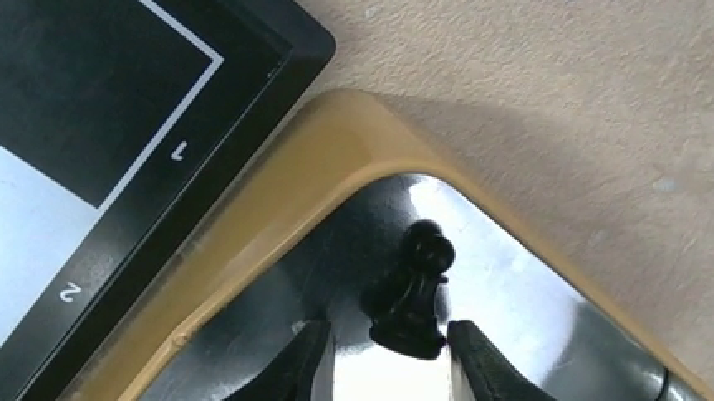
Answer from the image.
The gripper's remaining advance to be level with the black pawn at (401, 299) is 0.6 cm.
